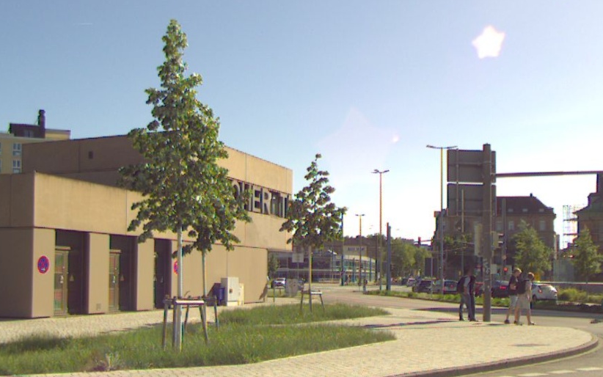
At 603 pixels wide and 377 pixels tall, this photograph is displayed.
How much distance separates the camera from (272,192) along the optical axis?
42.0 m

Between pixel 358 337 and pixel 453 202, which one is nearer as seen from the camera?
pixel 358 337

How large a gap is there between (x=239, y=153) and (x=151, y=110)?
23.9 metres

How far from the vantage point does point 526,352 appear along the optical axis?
13.0 meters

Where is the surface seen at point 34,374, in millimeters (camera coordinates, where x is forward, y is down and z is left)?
(9920, 2540, 3798)

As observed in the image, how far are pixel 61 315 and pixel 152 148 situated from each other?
1000 centimetres

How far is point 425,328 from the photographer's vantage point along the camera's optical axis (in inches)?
744

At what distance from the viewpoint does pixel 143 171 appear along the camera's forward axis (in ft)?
45.7

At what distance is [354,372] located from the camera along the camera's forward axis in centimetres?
984

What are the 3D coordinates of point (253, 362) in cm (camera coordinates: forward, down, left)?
(1127, 265, 77)

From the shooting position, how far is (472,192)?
27.0 m

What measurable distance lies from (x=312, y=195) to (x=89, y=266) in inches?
334

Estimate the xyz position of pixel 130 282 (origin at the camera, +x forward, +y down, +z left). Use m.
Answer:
(27.97, 3.55, 6.77)

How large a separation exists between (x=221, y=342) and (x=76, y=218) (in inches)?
566

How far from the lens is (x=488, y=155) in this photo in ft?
89.7

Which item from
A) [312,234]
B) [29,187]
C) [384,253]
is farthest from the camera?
[384,253]

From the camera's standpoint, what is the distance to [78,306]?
2511cm

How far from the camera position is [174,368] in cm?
1031

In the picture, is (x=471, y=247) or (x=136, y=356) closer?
(x=136, y=356)

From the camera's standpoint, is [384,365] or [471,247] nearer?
[384,365]

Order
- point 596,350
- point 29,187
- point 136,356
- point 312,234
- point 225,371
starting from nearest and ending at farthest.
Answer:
point 225,371 → point 136,356 → point 596,350 → point 29,187 → point 312,234

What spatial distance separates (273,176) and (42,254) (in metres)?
19.6

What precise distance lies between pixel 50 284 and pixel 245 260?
14.7 m
